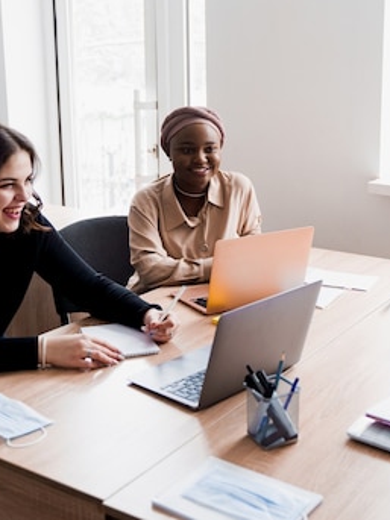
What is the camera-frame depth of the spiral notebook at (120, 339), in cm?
188.2
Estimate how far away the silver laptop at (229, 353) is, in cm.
155.1
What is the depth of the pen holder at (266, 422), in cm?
137.5
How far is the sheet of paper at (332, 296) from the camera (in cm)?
223.5
